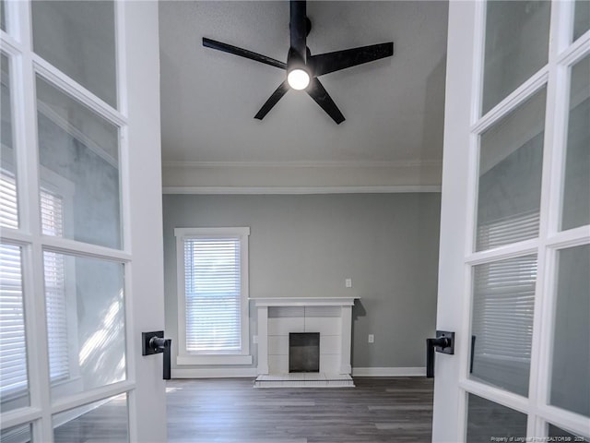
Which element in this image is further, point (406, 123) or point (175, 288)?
point (175, 288)

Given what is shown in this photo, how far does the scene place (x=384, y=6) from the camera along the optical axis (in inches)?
68.8

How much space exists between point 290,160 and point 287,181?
0.94ft

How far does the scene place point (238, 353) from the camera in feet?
12.3

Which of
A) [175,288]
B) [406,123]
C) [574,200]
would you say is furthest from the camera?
[175,288]

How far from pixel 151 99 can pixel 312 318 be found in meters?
3.39

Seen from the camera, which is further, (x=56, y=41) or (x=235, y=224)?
(x=235, y=224)

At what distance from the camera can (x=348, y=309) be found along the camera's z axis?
3.72m

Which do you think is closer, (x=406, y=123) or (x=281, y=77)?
(x=281, y=77)

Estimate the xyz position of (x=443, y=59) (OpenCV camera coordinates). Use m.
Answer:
(1.12, -1.22, 2.11)

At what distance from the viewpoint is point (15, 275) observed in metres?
0.55

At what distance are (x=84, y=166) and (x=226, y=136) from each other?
101 inches

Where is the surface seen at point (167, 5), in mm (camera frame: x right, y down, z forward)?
(-800, -1348, 1760)

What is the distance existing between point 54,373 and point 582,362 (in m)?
1.10

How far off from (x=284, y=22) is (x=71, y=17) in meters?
1.53

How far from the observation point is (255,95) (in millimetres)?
2521

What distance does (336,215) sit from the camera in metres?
3.85

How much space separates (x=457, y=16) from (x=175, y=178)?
3.57m

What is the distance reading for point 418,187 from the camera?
3.80 meters

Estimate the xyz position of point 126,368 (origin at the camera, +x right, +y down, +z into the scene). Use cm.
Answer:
(-48, 42, 81)

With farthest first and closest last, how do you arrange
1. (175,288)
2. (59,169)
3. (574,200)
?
(175,288)
(59,169)
(574,200)

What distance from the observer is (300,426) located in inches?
101

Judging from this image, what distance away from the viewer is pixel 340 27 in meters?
1.89
